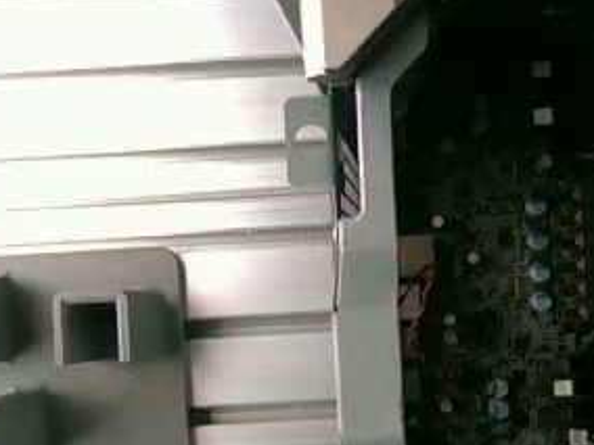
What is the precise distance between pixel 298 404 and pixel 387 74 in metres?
0.197

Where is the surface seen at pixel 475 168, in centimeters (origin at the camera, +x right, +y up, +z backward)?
(7.8, 2.4, -35.7)

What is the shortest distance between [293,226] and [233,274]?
35 mm

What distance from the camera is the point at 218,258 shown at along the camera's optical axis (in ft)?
1.285

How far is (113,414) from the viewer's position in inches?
15.25

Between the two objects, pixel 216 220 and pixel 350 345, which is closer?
pixel 350 345

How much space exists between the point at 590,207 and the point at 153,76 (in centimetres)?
20.9

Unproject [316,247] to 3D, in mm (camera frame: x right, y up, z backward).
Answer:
(10, -12, -386)

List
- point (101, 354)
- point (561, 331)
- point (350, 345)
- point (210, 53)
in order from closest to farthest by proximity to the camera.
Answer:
point (350, 345)
point (561, 331)
point (101, 354)
point (210, 53)

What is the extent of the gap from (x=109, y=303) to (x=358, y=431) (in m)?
0.181

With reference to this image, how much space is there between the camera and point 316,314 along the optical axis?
0.382 metres

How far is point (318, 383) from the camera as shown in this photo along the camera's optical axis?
0.380 m

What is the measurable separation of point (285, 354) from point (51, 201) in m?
0.129

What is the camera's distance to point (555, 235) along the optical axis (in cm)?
34.8

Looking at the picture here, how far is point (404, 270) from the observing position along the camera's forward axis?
32.8cm

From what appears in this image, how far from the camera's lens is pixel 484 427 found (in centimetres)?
34.7

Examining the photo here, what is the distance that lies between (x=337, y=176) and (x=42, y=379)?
8.73 inches

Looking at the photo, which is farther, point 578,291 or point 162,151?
point 162,151

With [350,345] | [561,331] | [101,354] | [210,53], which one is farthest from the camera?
[210,53]

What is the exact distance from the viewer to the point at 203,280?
392mm

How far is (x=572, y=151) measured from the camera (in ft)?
1.147

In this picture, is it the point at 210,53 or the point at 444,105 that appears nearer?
the point at 444,105

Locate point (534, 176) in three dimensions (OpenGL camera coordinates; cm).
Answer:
(10.3, 2.0, -35.1)
